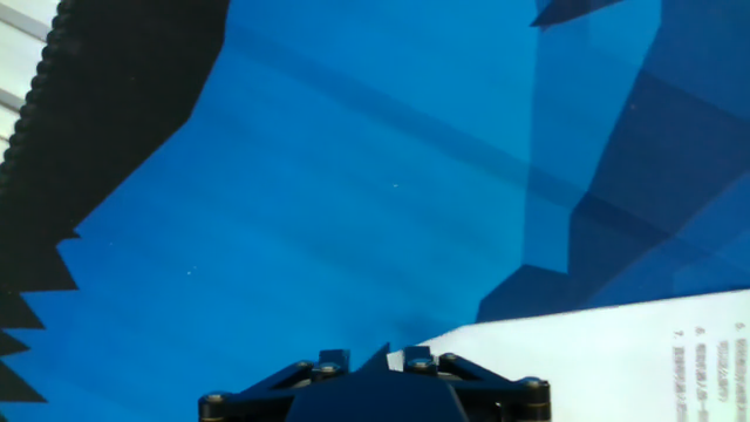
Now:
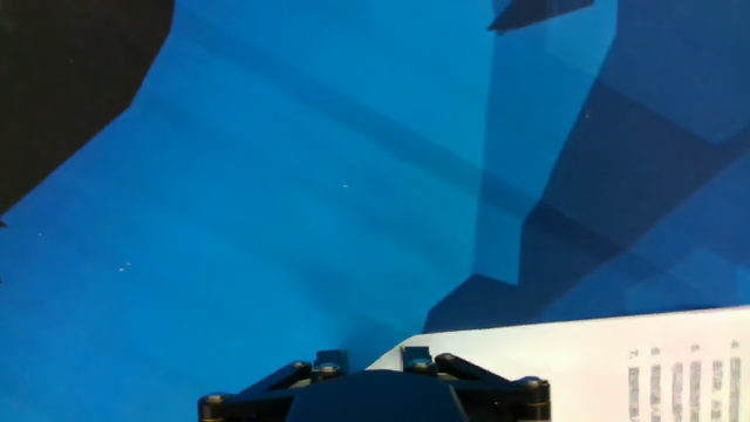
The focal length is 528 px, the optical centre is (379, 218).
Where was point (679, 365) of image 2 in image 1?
[724, 343]
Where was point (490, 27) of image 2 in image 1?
[532, 23]
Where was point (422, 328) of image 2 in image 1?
[474, 318]
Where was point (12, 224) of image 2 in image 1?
[83, 235]
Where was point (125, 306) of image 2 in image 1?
[194, 308]
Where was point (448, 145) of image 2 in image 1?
[495, 142]
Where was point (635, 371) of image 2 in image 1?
[680, 350]
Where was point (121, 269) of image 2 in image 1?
[188, 273]
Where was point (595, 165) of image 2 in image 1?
[640, 155]
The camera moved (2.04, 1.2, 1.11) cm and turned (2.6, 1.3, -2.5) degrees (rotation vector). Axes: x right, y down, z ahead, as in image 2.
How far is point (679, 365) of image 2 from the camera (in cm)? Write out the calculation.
In image 1: (724, 343)
Lens distortion: small
Without the rotation = (724, 343) rotated by (-2.6, -1.3, 2.5) degrees = (705, 381)
Disparity in x = 705 - 679 = 26 px
Pixels from centre = 705 - 379 = 326 px
Depth = (focal length * move right - pixels from centre * move ahead) / disparity = (528 * 2.04 - 326 * 1.11) / 26 = (1077.12 - 361.86) / 26 = 715.26 / 26 = 27.5 cm
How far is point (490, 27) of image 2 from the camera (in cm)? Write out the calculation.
In image 1: (532, 23)
Lens distortion: small
Without the rotation = (532, 23) rotated by (-2.6, -1.3, 2.5) degrees = (525, 57)
Disparity in x = 525 - 490 = 35 px
Pixels from centre = 525 - 379 = 146 px
Depth = (focal length * move right - pixels from centre * move ahead) / disparity = (528 * 2.04 - 146 * 1.11) / 35 = (1077.12 - 162.06) / 35 = 915.06 / 35 = 26.1 cm
